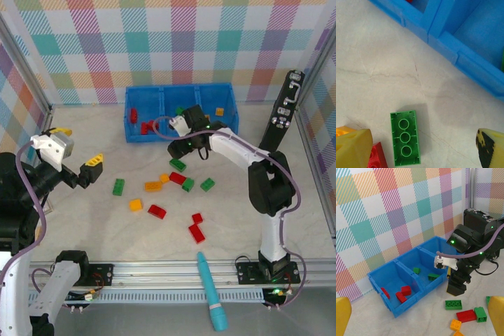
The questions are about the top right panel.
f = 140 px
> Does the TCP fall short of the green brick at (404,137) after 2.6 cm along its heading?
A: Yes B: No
A
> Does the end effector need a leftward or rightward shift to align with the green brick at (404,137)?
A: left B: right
A
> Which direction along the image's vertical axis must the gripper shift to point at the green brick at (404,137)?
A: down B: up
A
